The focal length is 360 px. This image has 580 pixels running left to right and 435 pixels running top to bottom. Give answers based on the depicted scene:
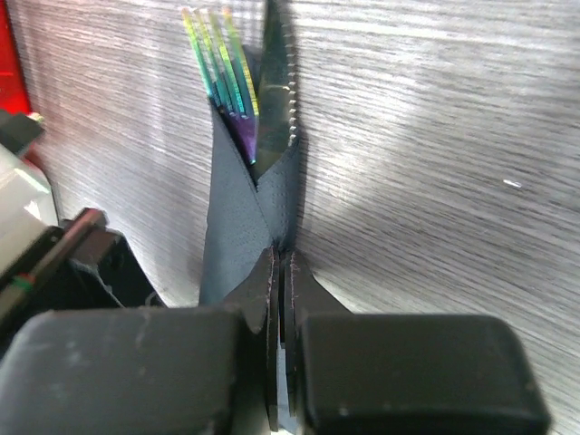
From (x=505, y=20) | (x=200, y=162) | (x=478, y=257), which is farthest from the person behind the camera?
(x=200, y=162)

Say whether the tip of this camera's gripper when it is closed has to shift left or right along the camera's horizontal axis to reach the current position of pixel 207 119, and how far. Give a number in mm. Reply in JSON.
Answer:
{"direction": "left", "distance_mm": 35}

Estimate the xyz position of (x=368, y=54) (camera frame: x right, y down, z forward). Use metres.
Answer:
(0.023, -0.049, 0.106)

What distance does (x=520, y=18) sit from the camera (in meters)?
0.08

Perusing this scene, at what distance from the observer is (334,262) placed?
141mm

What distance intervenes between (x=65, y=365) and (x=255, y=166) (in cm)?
11.6

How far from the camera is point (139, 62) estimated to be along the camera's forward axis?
172 millimetres

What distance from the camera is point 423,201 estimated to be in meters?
0.11

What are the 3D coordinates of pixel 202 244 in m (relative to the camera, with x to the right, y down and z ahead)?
(-0.048, 0.015, 0.191)

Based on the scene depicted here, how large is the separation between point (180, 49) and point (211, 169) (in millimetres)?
53

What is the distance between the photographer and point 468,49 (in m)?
0.09

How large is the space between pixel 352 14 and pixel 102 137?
0.17 metres

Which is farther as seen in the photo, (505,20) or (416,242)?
(416,242)

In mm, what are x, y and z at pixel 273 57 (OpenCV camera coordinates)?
(-6, -55, 123)

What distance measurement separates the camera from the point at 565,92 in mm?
82

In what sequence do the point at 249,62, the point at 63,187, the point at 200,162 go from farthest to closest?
the point at 63,187 > the point at 200,162 > the point at 249,62

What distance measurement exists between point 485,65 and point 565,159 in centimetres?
3.0

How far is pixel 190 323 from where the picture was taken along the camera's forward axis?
38 mm

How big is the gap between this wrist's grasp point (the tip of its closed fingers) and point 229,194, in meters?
0.04

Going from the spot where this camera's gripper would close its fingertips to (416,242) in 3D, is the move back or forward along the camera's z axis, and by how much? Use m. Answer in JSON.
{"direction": "back", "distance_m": 0.032}

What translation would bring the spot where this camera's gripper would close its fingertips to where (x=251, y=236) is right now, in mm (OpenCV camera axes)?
(-15, -10, 7)

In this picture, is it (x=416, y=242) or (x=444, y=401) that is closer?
(x=444, y=401)

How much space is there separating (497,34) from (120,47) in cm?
17.0

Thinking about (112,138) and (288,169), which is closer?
(288,169)

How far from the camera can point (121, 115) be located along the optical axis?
0.645 ft

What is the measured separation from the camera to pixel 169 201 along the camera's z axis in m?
0.20

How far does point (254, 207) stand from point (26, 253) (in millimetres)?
89
